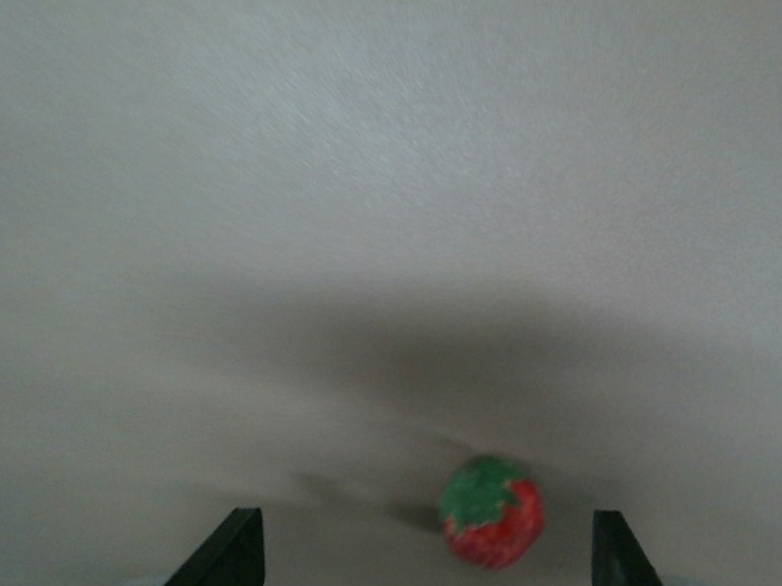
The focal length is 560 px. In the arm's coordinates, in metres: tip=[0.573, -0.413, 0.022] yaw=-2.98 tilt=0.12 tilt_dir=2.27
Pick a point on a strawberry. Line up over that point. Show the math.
Strawberry: pixel (490, 506)
Going straight down, the gripper lands at: (429, 477)
Error right in the image ≈ 0.019 m
Error up in the image ≈ -0.002 m
Image right, in the arm's axes = (cos(yaw), sin(yaw)) = (cos(-2.98), sin(-2.98)) = (-0.987, -0.161)
Image up, in the arm's axes = (-sin(yaw), cos(yaw)) = (0.161, -0.987)
Move = error right · image right + error up · image up = 0.019 · (-0.987, -0.161) + (-0.002) · (0.161, -0.987) = (-0.019, -0.001) m
Target = tip + move = (0.573, -0.413) + (-0.019, -0.001) = (0.554, -0.414) m
Length of the move = √((-0.019)² + (-0.001)²) = 0.019 m
Lined up already (within 0.02 m)? 0.019 < 0.02, so yes
